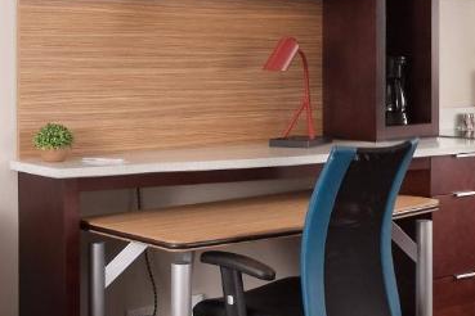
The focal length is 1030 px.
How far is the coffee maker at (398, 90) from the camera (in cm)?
445.7
